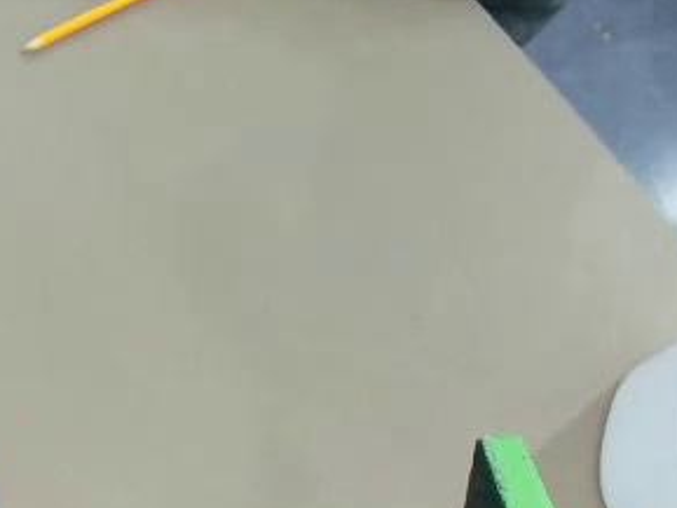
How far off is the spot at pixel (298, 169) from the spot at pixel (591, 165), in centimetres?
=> Looks like 21.0 cm.
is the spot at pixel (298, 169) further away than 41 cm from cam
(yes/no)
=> yes
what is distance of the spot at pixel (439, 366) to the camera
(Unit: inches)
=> The depth is 19.6 in.
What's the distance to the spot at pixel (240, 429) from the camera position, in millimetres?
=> Roughly 455 mm.
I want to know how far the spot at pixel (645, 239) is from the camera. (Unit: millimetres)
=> It's roughly 566 mm from the lens.
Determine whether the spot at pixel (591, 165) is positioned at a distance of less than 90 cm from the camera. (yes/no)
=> yes
